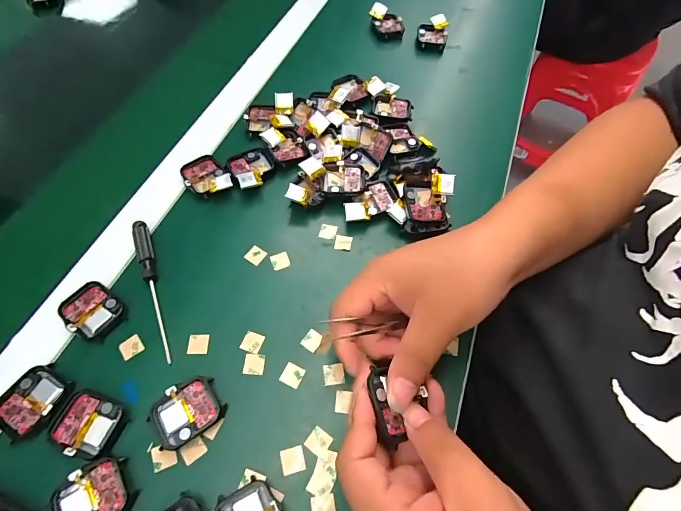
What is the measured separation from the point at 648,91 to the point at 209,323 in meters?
0.420

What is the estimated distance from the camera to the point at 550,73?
1.075m

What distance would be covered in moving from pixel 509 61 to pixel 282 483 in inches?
33.61

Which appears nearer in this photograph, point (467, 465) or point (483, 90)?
point (467, 465)

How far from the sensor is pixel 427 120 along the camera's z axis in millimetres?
880

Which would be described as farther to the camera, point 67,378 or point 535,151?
point 535,151

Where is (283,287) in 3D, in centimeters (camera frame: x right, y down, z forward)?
(-4.8, 2.7, 32.1)

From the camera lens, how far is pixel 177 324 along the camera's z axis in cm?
30.6

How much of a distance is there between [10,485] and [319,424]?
0.199 metres

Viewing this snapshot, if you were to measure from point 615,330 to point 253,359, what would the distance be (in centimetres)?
24.6

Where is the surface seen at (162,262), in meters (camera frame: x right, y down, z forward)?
(-0.156, 0.006, 0.329)

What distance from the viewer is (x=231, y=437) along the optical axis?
26.5 centimetres

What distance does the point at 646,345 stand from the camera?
0.213 m

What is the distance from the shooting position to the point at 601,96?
41.16 inches

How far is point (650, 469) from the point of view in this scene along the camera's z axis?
0.180 m

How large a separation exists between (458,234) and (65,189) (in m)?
0.354

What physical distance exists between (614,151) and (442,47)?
0.284 metres

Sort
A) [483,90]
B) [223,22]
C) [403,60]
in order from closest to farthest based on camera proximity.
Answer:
[223,22]
[403,60]
[483,90]

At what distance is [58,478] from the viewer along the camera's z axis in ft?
0.793

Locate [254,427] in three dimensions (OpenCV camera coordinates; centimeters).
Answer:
(-6.2, 12.3, 26.9)

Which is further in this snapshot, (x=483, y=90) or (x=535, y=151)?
(x=535, y=151)

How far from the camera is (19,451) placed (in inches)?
9.89

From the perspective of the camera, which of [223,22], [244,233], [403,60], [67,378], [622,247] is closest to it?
[622,247]
